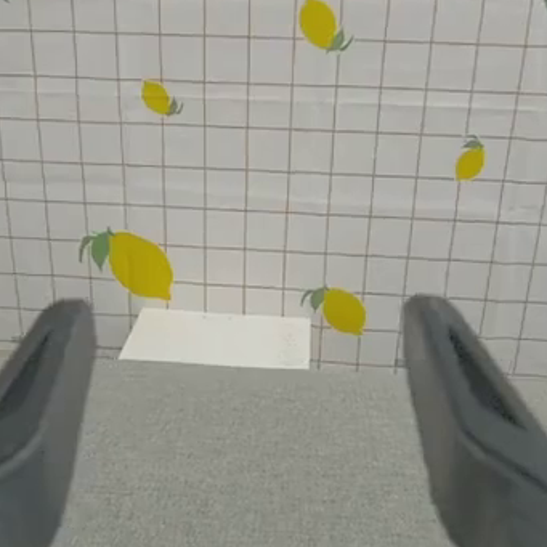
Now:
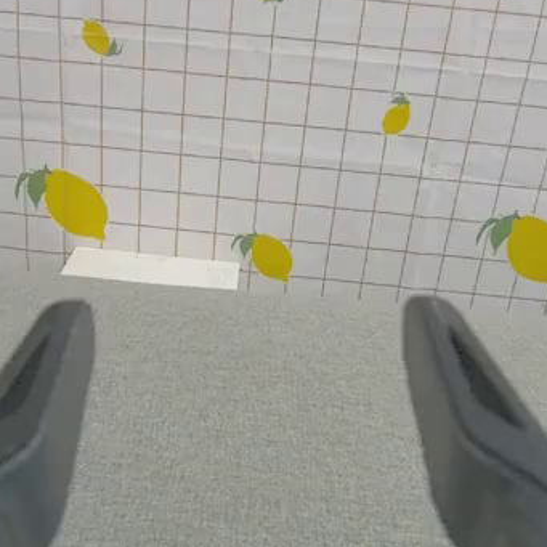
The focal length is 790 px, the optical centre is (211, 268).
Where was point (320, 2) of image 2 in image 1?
[384, 48]
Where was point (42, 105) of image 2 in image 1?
[103, 167]
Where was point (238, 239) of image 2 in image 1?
[308, 294]
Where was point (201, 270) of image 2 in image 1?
[271, 327]
